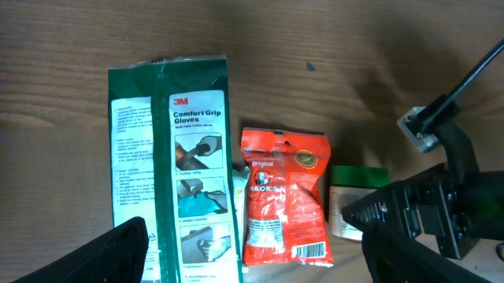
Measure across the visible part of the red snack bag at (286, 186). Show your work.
Actual span: about 15.3 cm
Edges: (285, 131), (288, 261)
Span in pixels = sqrt((288 - 285)^2 + (261 - 131)^2) = 130 px
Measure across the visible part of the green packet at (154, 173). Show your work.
Actual span: about 13.1 cm
Edges: (111, 177), (231, 168)
Span in pixels = sqrt((231 - 111)^2 + (177 - 168)^2) = 120 px
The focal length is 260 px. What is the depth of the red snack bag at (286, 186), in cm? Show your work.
Distance from the camera = focal length * actual span / span in pixels = 260 * 15.3 / 130 = 30.6 cm
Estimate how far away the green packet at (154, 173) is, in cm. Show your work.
Distance from the camera = focal length * actual span / span in pixels = 260 * 13.1 / 120 = 28.4 cm
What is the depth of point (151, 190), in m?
0.27
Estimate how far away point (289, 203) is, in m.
0.29
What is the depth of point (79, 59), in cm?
29.4
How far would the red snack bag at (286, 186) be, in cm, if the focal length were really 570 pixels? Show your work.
Distance from the camera = focal length * actual span / span in pixels = 570 * 15.3 / 130 = 67.1 cm
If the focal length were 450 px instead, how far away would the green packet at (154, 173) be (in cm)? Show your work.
Distance from the camera = focal length * actual span / span in pixels = 450 * 13.1 / 120 = 49.1 cm
